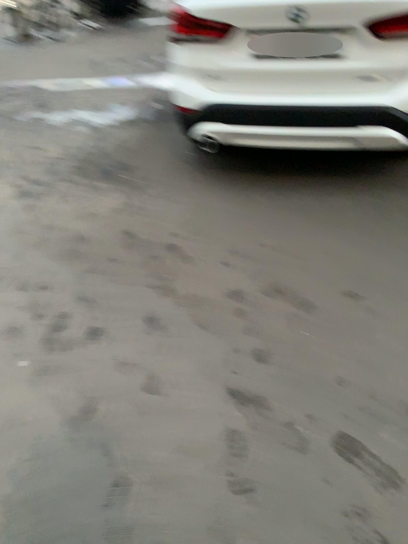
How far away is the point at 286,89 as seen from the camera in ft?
8.44

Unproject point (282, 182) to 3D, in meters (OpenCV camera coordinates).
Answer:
(0.53, -0.55, 2.98)

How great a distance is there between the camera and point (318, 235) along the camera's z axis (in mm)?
2404

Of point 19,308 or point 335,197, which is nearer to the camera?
point 19,308

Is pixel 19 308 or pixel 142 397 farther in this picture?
pixel 19 308

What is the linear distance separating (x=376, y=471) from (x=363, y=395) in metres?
0.28

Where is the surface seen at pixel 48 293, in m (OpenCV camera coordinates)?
(-0.73, 0.13, 2.11)

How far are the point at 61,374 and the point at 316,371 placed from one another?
3.14 feet

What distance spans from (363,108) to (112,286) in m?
1.70

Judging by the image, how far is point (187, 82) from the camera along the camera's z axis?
2750 millimetres

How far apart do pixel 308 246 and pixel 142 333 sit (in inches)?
39.3

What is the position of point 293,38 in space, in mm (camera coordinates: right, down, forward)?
(497, -1256, 2471)

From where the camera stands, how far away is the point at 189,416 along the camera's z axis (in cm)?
152

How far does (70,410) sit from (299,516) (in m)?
0.83

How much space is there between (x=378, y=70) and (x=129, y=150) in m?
1.93

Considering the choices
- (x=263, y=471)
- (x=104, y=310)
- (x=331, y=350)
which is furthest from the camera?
(x=104, y=310)

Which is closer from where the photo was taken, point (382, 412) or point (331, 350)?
point (382, 412)

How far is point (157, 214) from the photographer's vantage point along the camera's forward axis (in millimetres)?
2688

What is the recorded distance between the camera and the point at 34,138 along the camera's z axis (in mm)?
3924

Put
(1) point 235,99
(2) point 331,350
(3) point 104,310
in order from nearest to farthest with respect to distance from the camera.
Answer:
(2) point 331,350 < (3) point 104,310 < (1) point 235,99

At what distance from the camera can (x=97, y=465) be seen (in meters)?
1.40

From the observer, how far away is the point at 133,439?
1465 mm

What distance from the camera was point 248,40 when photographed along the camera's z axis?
2.53 metres
